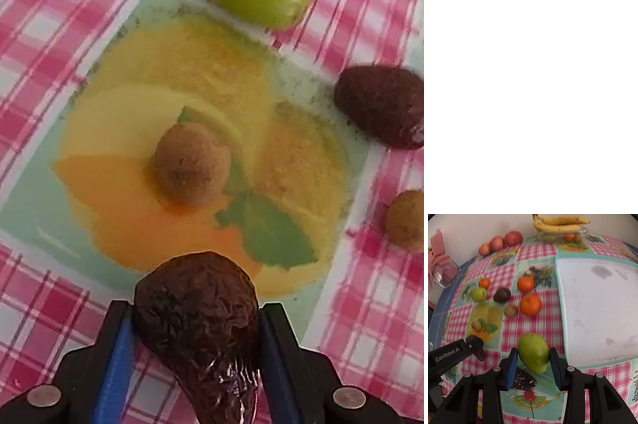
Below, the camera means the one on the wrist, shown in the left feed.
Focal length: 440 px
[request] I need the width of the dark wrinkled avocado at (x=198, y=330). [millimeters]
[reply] 29 mm
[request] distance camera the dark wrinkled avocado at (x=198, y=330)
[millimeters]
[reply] 104 mm
